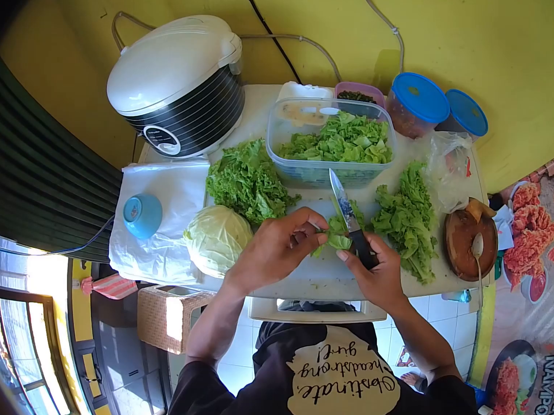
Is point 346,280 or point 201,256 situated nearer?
point 201,256

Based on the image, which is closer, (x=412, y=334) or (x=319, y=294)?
(x=412, y=334)

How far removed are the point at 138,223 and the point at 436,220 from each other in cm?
62.8

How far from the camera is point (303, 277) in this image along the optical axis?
0.39 metres

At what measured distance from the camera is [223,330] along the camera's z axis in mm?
300

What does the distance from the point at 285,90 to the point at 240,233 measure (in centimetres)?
34.8

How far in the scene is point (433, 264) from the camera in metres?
0.37

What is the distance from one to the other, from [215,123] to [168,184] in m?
0.17

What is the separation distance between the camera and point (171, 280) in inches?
15.49

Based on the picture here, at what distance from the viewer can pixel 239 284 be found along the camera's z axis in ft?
0.86

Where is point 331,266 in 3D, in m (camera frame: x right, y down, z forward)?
(0.099, 0.109, 0.390)

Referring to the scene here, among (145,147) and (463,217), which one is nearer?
(463,217)

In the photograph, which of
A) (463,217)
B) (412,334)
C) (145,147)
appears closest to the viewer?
(412,334)

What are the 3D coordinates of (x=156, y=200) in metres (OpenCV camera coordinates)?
(-0.267, -0.016, 0.445)

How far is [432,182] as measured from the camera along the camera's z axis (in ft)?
1.13

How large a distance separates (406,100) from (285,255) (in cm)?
40.8

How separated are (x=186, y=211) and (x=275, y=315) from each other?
273 mm

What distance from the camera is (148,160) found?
1.607 ft

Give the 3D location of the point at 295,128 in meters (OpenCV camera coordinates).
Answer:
(0.036, -0.163, 0.441)

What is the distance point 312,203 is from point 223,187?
167mm

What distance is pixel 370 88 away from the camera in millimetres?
436

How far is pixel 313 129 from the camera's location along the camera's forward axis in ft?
1.47

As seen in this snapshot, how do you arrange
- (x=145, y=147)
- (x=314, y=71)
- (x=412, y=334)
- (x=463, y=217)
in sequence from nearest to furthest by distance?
(x=412, y=334)
(x=463, y=217)
(x=145, y=147)
(x=314, y=71)
